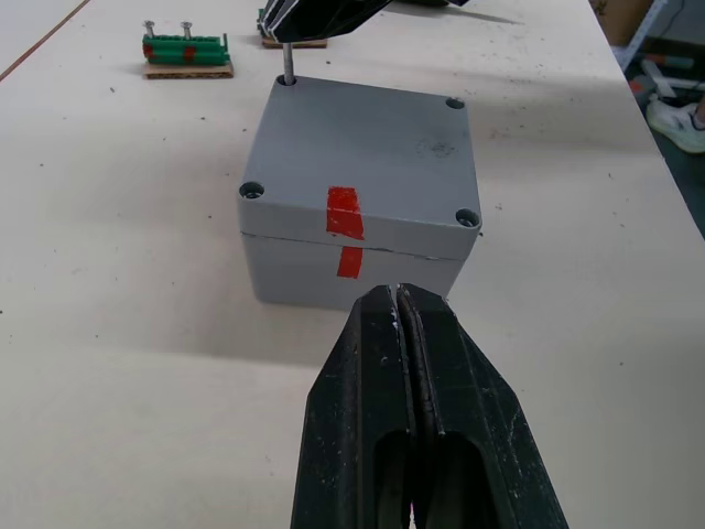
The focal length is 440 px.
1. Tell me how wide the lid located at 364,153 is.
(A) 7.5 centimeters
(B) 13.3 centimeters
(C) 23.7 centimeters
(A)
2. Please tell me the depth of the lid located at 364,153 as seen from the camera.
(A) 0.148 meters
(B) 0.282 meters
(A)
